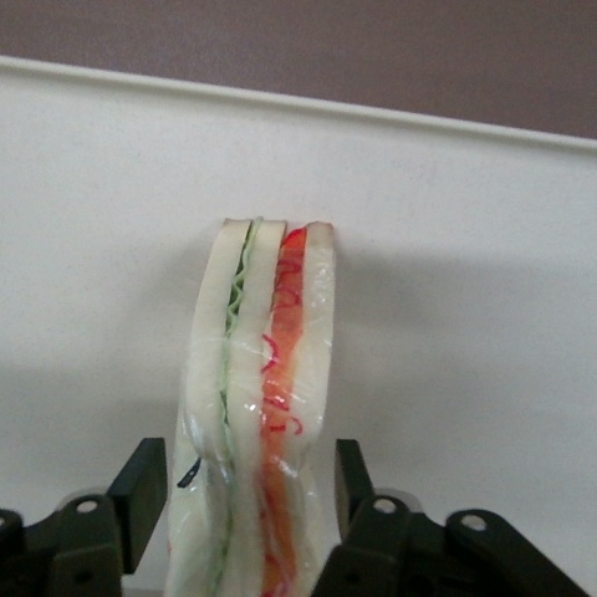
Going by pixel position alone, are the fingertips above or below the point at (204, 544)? above
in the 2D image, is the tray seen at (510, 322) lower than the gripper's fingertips no
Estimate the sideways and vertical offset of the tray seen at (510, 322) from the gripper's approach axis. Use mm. right 112 mm, up 35 mm
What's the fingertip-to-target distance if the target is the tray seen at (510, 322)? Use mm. 131 mm
